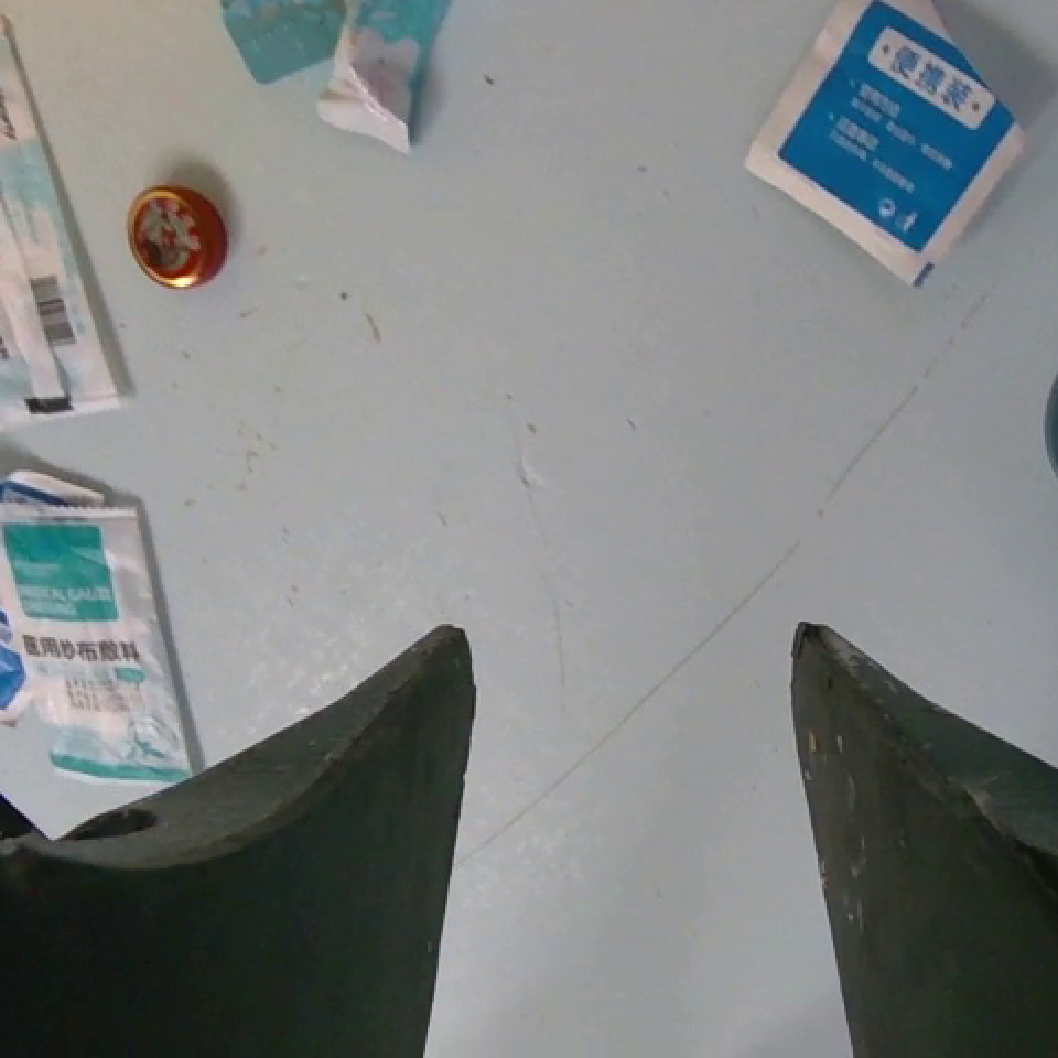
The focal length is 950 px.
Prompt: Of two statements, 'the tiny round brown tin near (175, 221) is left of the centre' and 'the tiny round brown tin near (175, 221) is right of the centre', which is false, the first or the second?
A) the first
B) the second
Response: B

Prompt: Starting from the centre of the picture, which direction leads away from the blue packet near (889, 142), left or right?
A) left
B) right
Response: A

